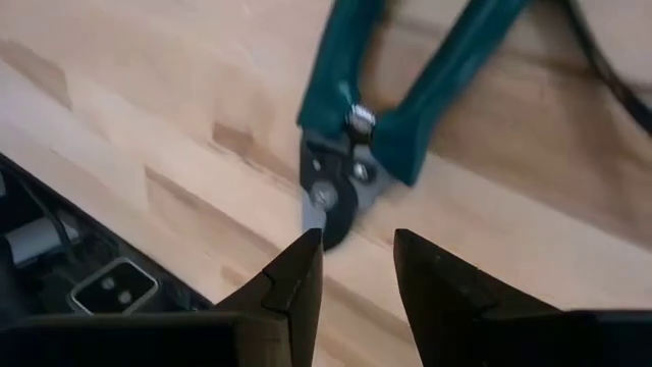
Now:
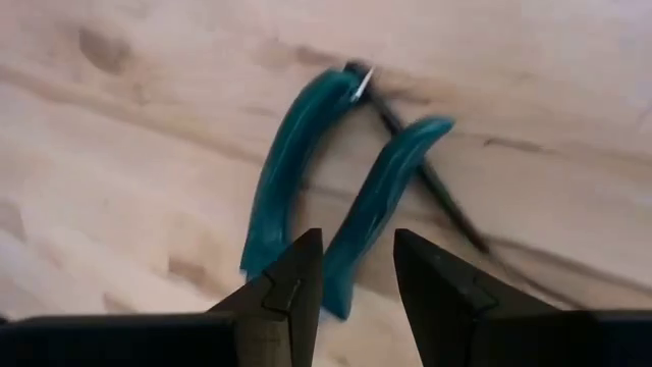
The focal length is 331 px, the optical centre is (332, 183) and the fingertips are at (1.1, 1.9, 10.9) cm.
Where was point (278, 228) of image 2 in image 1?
[344, 81]
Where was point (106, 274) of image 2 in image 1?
[149, 145]
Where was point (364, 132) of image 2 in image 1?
out of view
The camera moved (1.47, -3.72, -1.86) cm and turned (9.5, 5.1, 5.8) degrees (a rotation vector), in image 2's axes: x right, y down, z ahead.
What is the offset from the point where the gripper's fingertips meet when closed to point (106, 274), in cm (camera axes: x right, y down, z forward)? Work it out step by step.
Match in image 1: (149, 145)
Lens distortion: small
Without the rotation = (149, 145) rotated by (-9.5, -5.1, -5.8) degrees = (108, 221)
Shift in y = 221 - 274 = -53 px
Pixels from centre = 221 - 183 = 38 px
Depth = (focal length * move down - pixels from centre * move ahead) / shift = (331 * (-3.72) - 38 * (-1.86)) / (-53) = (-1231.32 - (-70.68)) / (-53) = -1160.64 / (-53) = 21.9 cm
Right of the camera ~ -15.2 cm
Down from the camera ~ 6.1 cm
Offset = (right, down, depth) - fingertips = (-15.2, 6.1, 21.9) - (1.1, 1.9, 10.9) = (-16.3, 4.2, 11.0) cm
Would the fingertips close on that exact spot? no
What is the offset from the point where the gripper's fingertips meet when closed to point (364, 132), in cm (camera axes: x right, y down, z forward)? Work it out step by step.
Match in image 1: out of view, so can't triangulate
Depth by eye ~ 11.9 cm
Right of the camera = (x - centre x) * depth / focal length = (364 - 332) * 11.9 / 331 = 1.2 cm
Down from the camera = (y - centre y) * depth / focal length = (132 - 183) * 11.9 / 331 = -1.8 cm
Offset = (right, down, depth) - fingertips = (1.2, -1.8, 11.9) - (1.1, 1.9, 10.9) = (0.1, -3.7, 1.0) cm
Would the fingertips close on that exact spot? no
